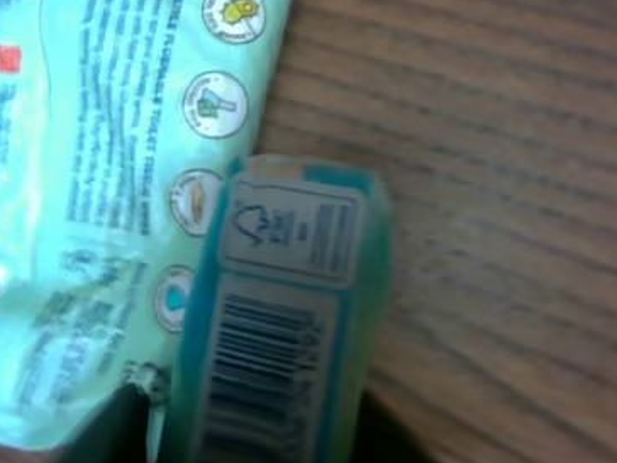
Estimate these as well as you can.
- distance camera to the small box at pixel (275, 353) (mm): 71
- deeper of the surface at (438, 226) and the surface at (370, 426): surface at (438, 226)
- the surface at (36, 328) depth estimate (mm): 106
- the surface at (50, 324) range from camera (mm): 106
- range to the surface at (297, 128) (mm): 127
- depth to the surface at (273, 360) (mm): 71
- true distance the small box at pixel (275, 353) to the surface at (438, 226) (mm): 65
